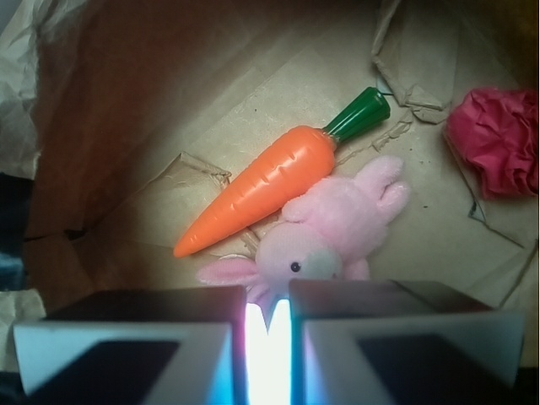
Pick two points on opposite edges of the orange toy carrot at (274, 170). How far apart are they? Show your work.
Real size ≈ 3.1 cm
Endpoints: (261, 153), (295, 197)
Size in pixels = √((295 - 261)² + (197 - 153)²) = 56 px
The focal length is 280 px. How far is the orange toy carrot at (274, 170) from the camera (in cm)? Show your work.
Depth = focal length · real size / size in pixels = 280 · 3.1 / 56 = 15.5 cm
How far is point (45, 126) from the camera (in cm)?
10.3
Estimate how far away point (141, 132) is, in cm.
17.3
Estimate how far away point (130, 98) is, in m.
0.155
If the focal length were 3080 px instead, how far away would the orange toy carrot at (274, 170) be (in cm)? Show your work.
Depth = focal length · real size / size in pixels = 3080 · 3.1 / 56 = 170.5 cm
